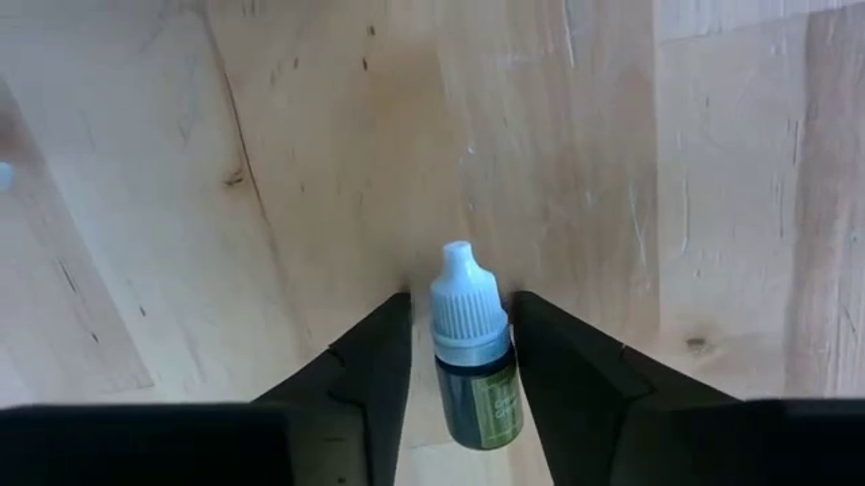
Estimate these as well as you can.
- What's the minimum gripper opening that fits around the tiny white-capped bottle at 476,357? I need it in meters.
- ~0.016 meters
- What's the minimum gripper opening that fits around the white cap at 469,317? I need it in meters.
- ~0.014 meters
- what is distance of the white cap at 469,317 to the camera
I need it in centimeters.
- ~9.1 centimeters
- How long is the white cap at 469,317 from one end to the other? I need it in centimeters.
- ~2.6 centimeters
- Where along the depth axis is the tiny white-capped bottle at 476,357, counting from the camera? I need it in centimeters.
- ~9.2 centimeters
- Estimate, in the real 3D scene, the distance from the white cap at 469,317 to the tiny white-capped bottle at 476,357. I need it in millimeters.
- ~8 millimeters
